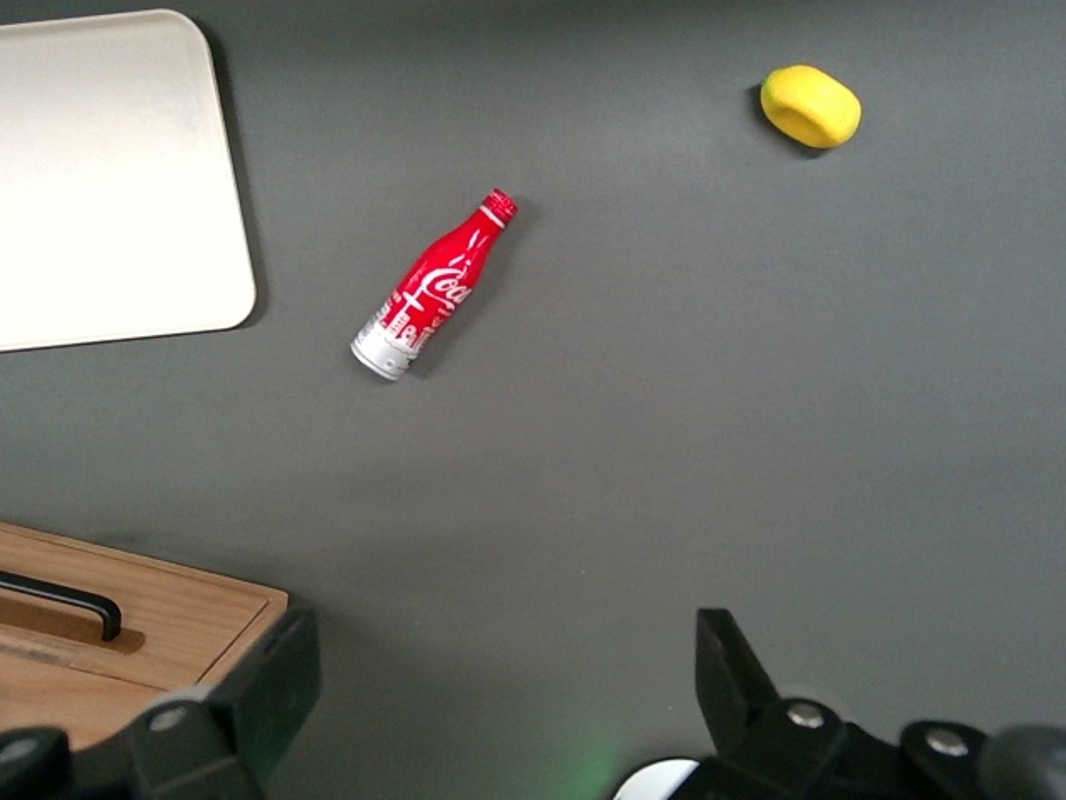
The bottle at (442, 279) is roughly 5.0 cm across.
